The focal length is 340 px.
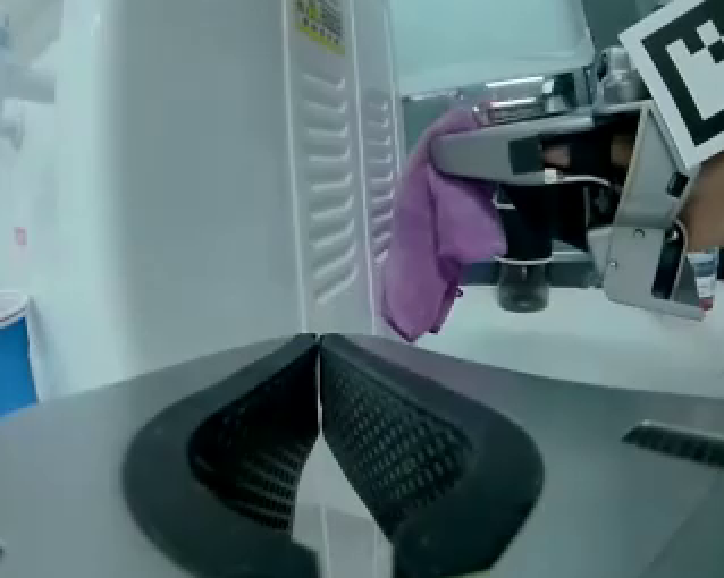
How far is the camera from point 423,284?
0.225 m

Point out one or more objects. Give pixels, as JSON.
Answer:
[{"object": "water dispenser", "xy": [150, 91]}]

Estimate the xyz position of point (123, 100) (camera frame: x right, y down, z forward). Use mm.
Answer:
(-57, -41, 61)

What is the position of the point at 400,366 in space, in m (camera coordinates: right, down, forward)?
(0.011, 0.022, 0.100)

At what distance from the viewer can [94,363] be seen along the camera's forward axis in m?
0.095

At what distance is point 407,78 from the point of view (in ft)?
2.062

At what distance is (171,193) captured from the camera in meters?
0.081

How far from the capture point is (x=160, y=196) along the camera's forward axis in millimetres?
77

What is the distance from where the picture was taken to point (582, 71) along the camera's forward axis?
0.509 m

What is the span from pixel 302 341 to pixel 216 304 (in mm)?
34

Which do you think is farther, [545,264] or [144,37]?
[545,264]

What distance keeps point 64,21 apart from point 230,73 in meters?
0.055

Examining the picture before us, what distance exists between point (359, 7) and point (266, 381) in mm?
230

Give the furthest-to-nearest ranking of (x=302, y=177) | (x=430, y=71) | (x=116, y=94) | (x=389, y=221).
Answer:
1. (x=430, y=71)
2. (x=389, y=221)
3. (x=302, y=177)
4. (x=116, y=94)

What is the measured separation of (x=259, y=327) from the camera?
13.8 centimetres

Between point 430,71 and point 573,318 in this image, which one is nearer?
point 573,318

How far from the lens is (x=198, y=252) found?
9.4cm

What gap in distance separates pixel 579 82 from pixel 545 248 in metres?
0.357
